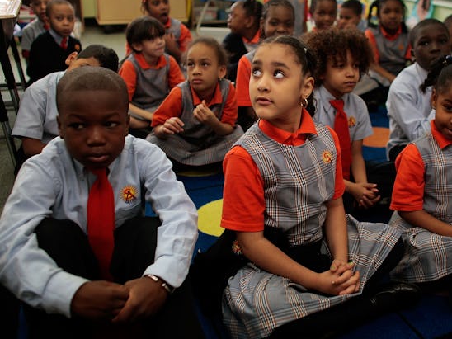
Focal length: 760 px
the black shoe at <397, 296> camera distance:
1.99 meters
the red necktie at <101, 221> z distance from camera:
1.77 meters
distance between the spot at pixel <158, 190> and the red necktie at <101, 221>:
0.15 meters
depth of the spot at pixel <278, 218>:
1.90 meters
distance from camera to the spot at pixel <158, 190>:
1.81 meters
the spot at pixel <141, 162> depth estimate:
1.83 meters
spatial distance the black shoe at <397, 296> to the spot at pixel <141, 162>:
0.75 meters
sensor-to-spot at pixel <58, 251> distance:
1.64 meters
